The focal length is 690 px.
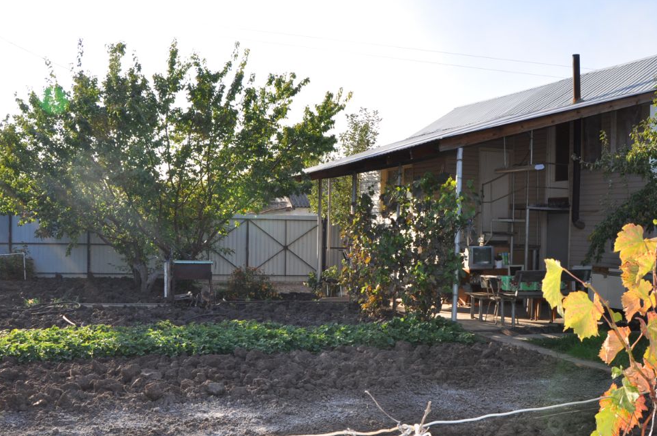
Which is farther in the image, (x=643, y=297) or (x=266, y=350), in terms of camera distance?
(x=266, y=350)

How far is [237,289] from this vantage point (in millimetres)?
14344

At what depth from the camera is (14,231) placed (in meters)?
17.8

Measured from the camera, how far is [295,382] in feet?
21.9

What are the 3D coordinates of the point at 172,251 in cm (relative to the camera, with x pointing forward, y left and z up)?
(1464, 330, -70)

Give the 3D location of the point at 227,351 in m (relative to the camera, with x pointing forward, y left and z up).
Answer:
(7.75, 1.14, -1.51)

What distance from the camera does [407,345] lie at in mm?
8402

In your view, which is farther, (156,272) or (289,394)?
(156,272)

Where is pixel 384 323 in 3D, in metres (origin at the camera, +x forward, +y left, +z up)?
(9.69, -0.79, -1.48)

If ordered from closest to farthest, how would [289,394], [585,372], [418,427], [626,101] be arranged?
[418,427] → [289,394] → [585,372] → [626,101]

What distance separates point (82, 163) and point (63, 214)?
1.85 metres

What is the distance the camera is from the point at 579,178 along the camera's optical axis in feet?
43.4

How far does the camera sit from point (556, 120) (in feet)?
35.3

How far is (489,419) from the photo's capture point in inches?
214

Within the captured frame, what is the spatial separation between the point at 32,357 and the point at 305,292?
30.9 ft

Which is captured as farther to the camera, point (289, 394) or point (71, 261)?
point (71, 261)

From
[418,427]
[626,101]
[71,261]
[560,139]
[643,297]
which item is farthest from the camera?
[71,261]

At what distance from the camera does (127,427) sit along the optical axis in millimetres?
5231

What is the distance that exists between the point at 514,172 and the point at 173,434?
36.8 ft

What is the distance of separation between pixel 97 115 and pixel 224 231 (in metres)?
3.65

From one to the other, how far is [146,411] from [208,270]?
7230 mm

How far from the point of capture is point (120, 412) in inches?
222

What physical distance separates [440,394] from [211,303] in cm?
681
